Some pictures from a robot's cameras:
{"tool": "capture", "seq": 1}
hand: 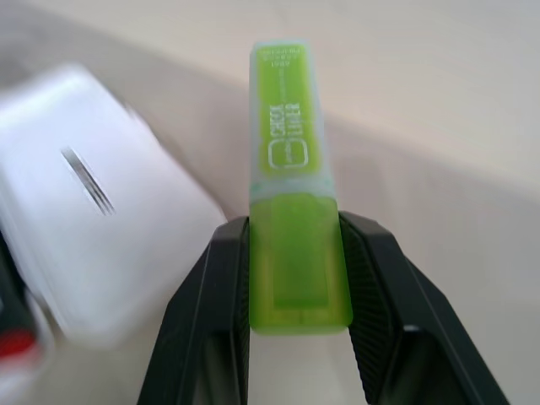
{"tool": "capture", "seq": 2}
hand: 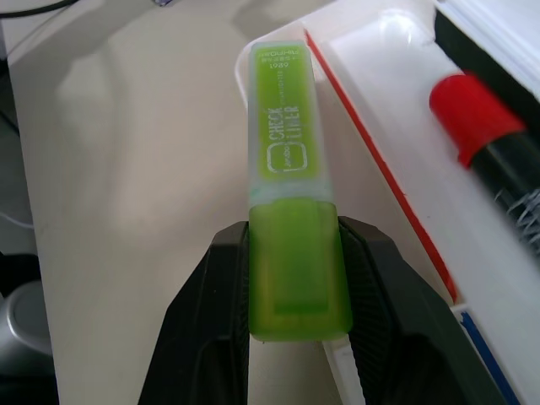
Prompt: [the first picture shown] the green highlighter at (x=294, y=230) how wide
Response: about 2.3 centimetres

